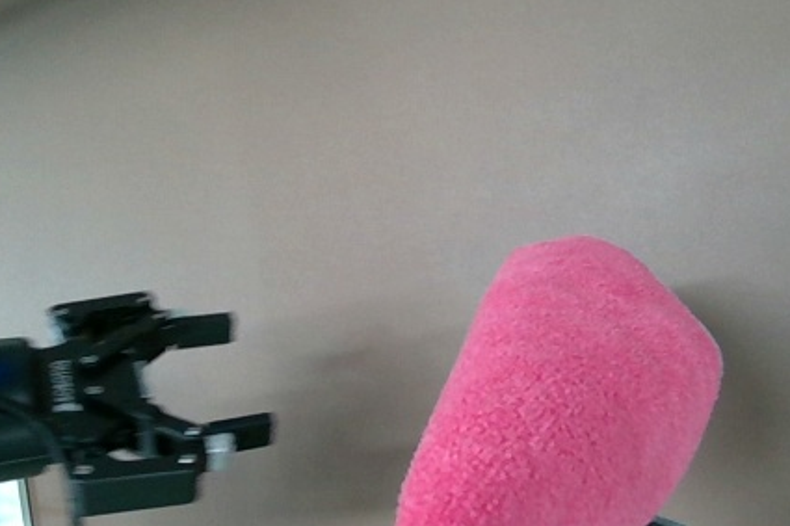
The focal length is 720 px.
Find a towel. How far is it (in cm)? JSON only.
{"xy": [567, 417], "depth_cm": 16.4}
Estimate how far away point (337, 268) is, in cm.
60.7
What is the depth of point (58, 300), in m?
0.74
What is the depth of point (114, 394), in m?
0.41
